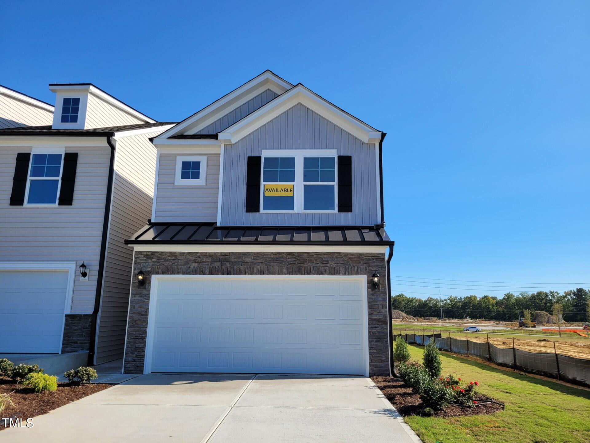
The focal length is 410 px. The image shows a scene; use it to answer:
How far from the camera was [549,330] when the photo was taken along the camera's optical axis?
46969 millimetres

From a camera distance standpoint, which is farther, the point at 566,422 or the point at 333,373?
the point at 333,373

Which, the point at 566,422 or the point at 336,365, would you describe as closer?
the point at 566,422

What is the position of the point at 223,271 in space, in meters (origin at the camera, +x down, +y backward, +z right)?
(1.17, -9.56, -1.67)

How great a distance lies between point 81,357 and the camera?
10141 mm

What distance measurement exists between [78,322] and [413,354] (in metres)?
12.1

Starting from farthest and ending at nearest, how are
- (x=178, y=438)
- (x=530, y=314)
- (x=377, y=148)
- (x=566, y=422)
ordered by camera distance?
(x=530, y=314) → (x=377, y=148) → (x=566, y=422) → (x=178, y=438)

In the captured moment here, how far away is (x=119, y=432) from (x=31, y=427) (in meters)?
1.20

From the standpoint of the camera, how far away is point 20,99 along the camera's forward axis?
14242mm

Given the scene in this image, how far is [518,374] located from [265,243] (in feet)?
27.0

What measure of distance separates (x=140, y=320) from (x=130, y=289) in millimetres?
1917

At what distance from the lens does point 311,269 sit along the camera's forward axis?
9.48 meters

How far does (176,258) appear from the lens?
31.7 feet

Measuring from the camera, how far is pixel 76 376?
785cm

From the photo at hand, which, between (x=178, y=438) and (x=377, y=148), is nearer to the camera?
(x=178, y=438)

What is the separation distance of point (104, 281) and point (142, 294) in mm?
2152

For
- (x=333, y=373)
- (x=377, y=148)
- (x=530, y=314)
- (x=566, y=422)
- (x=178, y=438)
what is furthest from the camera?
(x=530, y=314)

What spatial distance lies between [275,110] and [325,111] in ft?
4.51

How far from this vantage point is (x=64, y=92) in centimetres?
1241

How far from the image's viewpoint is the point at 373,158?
10805 mm

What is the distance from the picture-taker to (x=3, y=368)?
763cm

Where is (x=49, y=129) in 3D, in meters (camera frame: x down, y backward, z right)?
(-2.70, -12.01, -7.27)

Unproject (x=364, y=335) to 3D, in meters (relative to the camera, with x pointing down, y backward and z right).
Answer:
(2.57, -9.19, 1.58)
